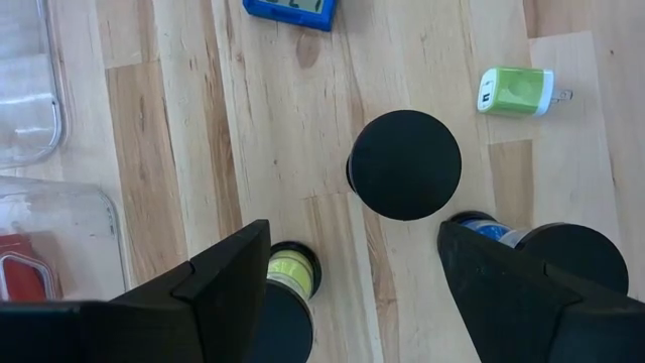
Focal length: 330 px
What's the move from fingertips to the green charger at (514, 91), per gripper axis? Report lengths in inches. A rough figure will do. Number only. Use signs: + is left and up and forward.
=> [-4, 2, 5]
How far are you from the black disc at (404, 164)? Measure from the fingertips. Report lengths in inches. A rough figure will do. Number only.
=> 2
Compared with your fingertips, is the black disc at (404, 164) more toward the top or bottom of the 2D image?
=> top
